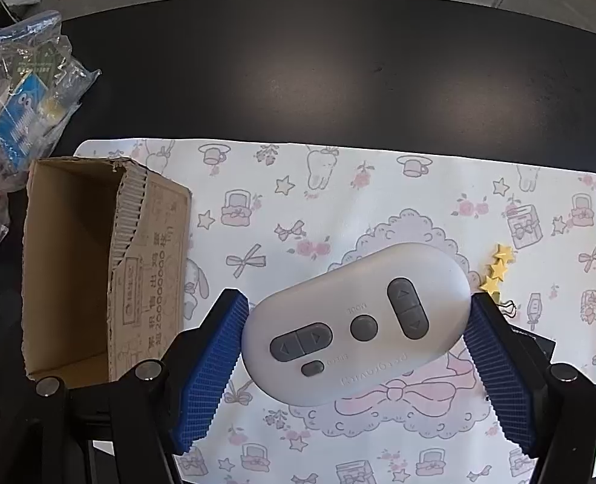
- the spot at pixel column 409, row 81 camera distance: 36.0 cm
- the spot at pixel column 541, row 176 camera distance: 33.4 cm
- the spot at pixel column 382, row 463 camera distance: 34.2 cm
